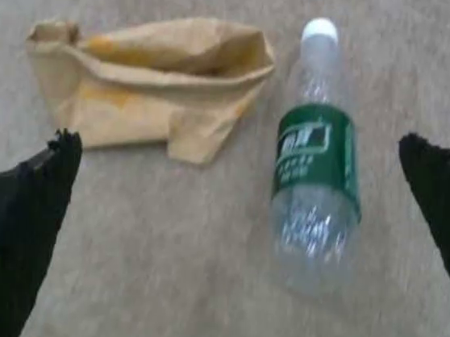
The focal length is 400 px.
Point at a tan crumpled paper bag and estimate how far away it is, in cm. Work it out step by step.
Pixel: (149, 88)
Edges: (42, 94), (260, 90)
Apparent size = sqrt((260 - 42)**2 + (94 - 90)**2) = 218 px
Real size ~ 17.2 cm
Depth = focal length * real size / apparent size = 400 * 17.2 / 218 = 31.6 cm
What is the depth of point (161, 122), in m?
0.315
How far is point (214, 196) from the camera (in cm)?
31.3
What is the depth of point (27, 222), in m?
0.093
